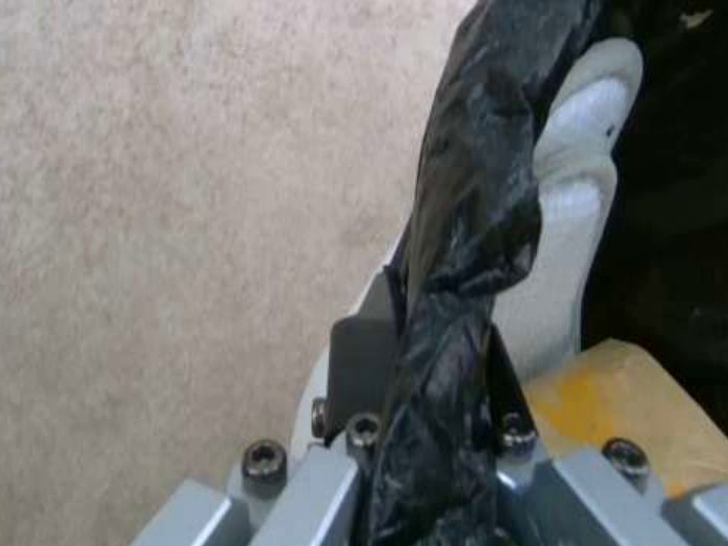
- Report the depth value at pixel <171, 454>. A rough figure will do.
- Approx. 34 cm.
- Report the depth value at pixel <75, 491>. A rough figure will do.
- Approx. 32 cm.
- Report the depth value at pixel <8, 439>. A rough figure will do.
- Approx. 32 cm.
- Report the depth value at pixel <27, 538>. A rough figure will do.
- Approx. 31 cm.
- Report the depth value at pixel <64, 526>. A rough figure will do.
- Approx. 31 cm.
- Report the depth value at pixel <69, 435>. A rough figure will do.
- Approx. 33 cm.
